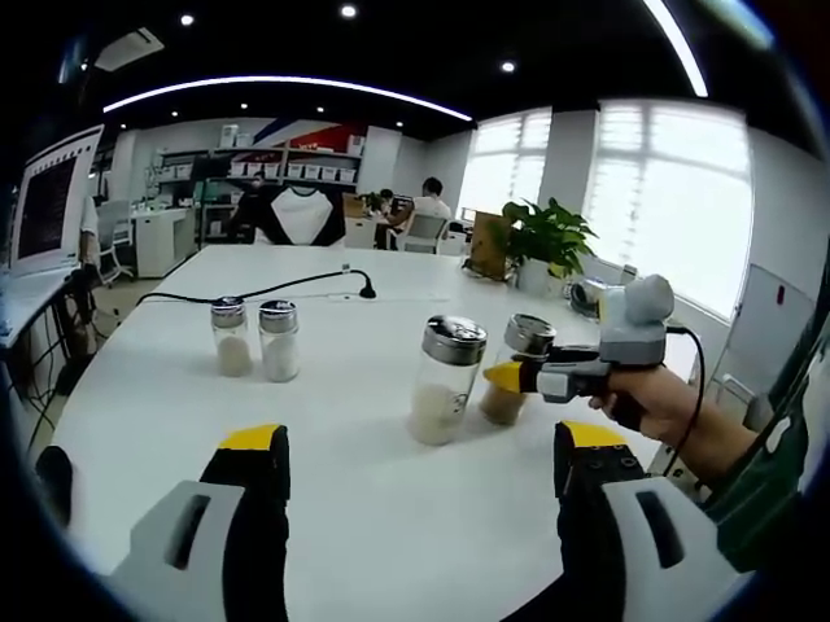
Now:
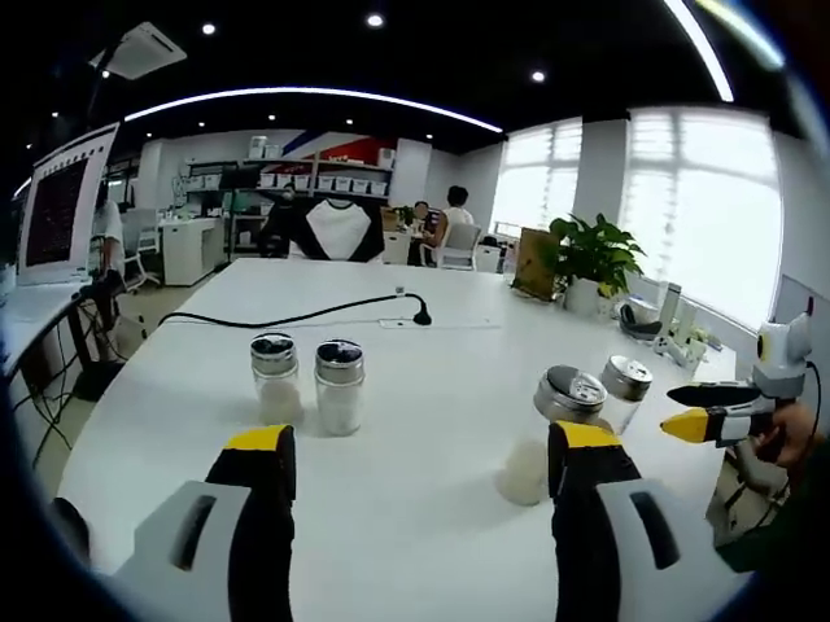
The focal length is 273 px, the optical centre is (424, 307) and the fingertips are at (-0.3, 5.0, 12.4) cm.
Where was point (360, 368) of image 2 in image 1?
[293, 319]
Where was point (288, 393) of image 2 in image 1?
[240, 347]
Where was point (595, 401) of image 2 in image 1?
[472, 339]
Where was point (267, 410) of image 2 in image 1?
[223, 361]
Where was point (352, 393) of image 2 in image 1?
[288, 342]
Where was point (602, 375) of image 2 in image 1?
[506, 330]
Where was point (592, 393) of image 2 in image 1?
[470, 334]
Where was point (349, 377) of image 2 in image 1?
[284, 327]
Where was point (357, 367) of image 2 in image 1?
[290, 318]
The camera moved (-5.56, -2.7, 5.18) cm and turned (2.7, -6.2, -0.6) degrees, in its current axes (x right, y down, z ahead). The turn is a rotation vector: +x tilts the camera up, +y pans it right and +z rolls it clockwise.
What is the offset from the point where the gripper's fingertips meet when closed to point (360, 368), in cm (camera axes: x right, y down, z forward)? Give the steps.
Same point in image 1: (293, 319)
Lens distortion: small
With the camera's turn undone = (293, 319) rotated by (-2.7, 6.2, 0.6) degrees = (327, 330)
Disparity in y = 330 - 368 = -38 px
Pixels from centre = 330 - 307 = 23 px
Depth = (focal length × move down - pixels from centre × move ahead) / disparity = (273 × (-2.7) - 23 × 5.18) / (-38) = (-737.1 - 119.14) / (-38) = -856.24 / (-38) = 22.5 cm
Right of the camera ≈ -5.5 cm
Down from the camera ≈ 5.2 cm
From the fingertips = (right, down, depth) - fingertips = (-5.5, 5.2, 22.5) - (-0.3, 5.0, 12.4) = (-5.2, 0.2, 10.1) cm
Would the fingertips close on that exact spot? no
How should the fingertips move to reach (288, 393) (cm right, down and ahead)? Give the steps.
Same point in image 1: (240, 347)
Lens distortion: too large to triangulate
Depth by eye ≈ 22.1 cm
Right of the camera ≈ -12.6 cm
Down from the camera ≈ 7.9 cm
From the fingertips = (right, down, depth) - fingertips = (-12.6, 7.9, 22.1) - (-0.3, 5.0, 12.4) = (-12.3, 2.9, 9.7) cm
Would the fingertips close on that exact spot? no
